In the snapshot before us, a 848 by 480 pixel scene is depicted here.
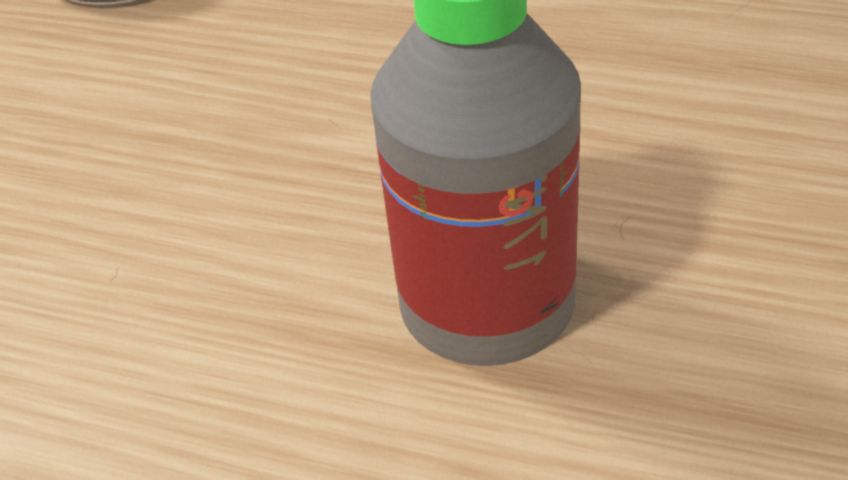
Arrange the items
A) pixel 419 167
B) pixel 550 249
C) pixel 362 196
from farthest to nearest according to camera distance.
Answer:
pixel 362 196 → pixel 550 249 → pixel 419 167

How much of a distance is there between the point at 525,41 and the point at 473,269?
7.0cm

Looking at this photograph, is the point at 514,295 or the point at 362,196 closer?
the point at 514,295

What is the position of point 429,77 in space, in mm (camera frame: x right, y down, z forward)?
(1, -43, 302)

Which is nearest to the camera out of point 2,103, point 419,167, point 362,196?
point 419,167

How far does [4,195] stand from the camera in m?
0.442

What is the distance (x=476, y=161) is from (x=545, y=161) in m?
0.021

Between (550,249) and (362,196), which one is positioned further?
(362,196)

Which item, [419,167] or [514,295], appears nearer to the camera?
[419,167]

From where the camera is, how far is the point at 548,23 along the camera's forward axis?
49.3 cm

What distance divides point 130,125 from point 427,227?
0.619 ft

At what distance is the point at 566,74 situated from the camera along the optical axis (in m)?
0.315

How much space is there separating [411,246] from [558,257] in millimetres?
45

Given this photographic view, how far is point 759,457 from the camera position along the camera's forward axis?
336 millimetres

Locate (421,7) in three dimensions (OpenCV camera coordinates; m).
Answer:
(-0.001, -0.060, 0.294)

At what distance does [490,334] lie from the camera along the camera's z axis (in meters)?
0.355

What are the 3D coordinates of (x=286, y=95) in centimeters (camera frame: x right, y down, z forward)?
(-5.7, -6.0, 47.2)

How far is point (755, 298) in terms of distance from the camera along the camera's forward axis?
37.8 centimetres

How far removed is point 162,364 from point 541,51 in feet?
0.542

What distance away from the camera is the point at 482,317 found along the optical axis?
349 millimetres

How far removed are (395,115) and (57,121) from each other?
8.51 inches

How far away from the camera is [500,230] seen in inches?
12.70

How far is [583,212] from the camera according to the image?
411 millimetres
